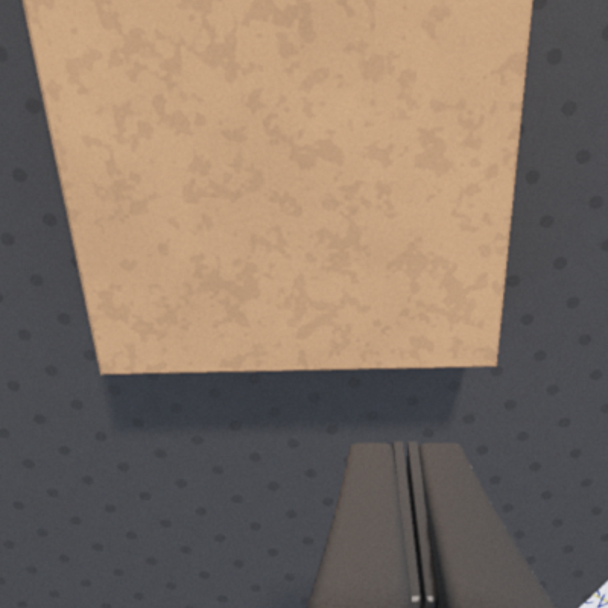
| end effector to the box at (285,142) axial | 2in. |
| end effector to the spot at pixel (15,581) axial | 4in. |
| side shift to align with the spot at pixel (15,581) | 5in left. |
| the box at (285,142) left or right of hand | Left. |
